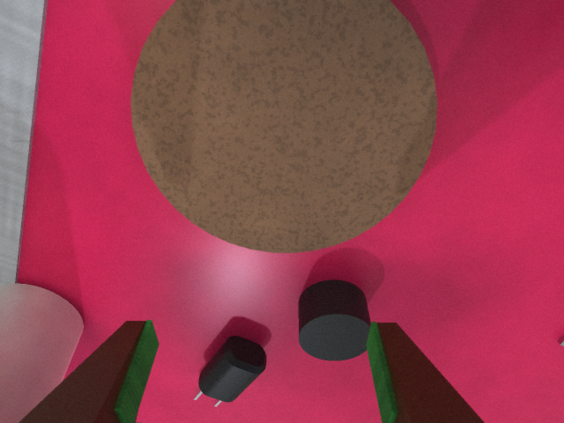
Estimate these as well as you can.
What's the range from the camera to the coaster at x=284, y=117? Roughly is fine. About 5 inches.
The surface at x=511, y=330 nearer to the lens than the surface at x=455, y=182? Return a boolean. False
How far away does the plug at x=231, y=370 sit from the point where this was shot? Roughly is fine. About 7 inches.
